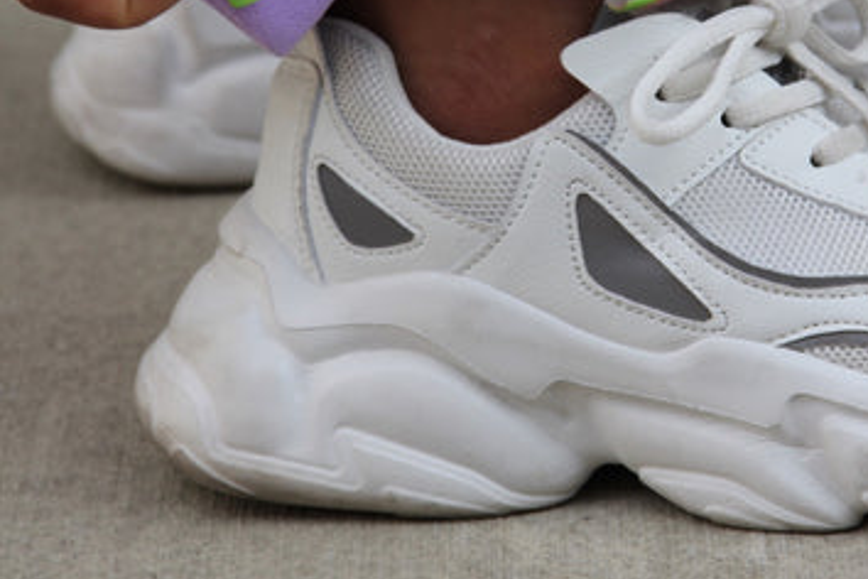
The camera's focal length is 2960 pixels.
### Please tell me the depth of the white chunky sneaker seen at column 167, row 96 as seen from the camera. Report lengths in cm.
88.0cm.

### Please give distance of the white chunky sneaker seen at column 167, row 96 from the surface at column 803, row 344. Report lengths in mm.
264mm.

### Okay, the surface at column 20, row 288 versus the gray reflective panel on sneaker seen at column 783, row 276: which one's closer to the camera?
The gray reflective panel on sneaker seen at column 783, row 276.

